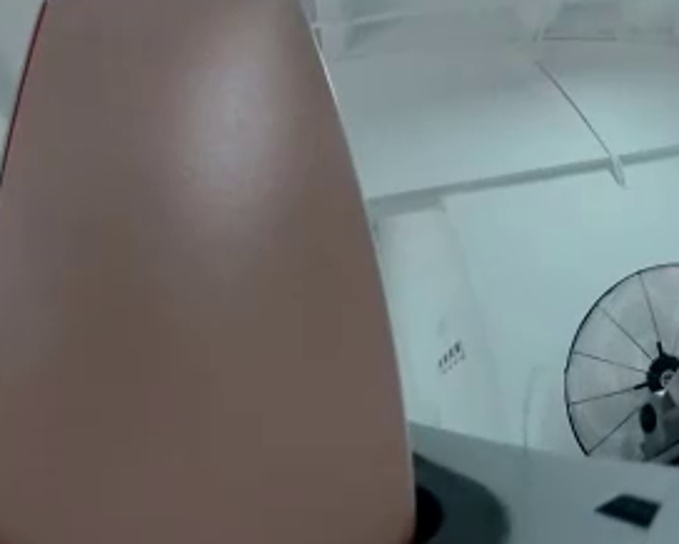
what depth is point (383, 106) at
Answer in metres. 2.2
How far away from the viewer does point (478, 230) sit in metres? 1.9
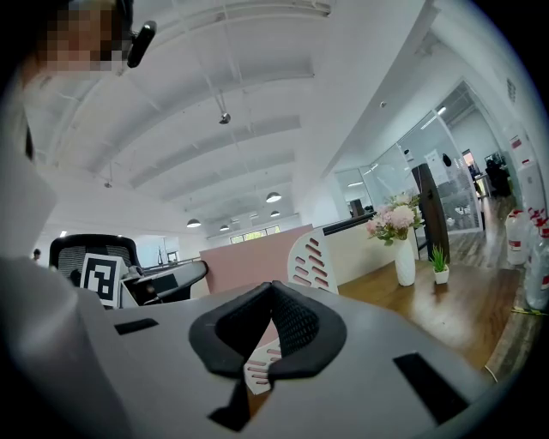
what depth is point (252, 267) at
Answer in metres. 0.2
How far away from the viewer does point (248, 122) sit in metres? 2.6
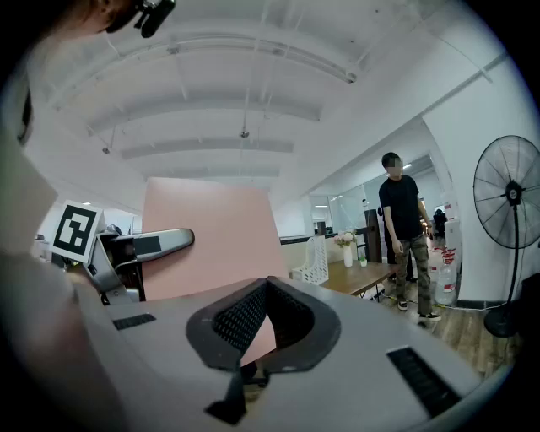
what depth is point (304, 204) at
Answer in metres. 4.1
How far away from the viewer does the folder near (207, 237) sit in metres? 0.2
